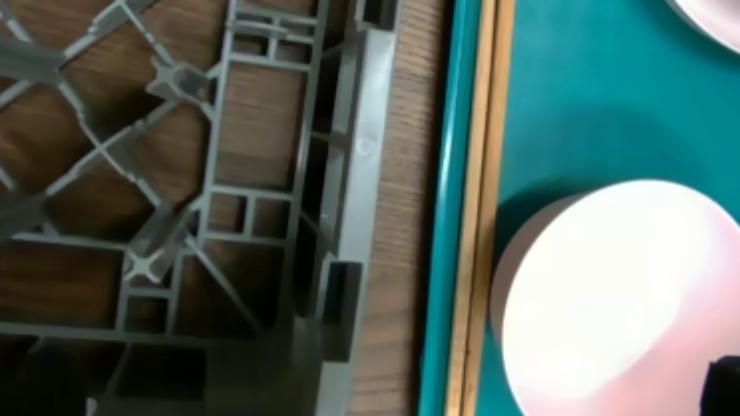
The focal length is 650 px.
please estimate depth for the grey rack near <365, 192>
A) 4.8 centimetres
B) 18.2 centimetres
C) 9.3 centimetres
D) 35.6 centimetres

B)

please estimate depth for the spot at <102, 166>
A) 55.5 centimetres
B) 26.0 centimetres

B)

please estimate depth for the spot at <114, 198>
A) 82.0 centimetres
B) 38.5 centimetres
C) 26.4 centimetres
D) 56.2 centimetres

C)

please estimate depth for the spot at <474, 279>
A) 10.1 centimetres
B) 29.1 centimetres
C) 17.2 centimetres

B)

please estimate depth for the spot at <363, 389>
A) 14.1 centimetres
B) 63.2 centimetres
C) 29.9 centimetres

C)

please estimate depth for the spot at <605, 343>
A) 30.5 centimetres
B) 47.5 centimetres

A)

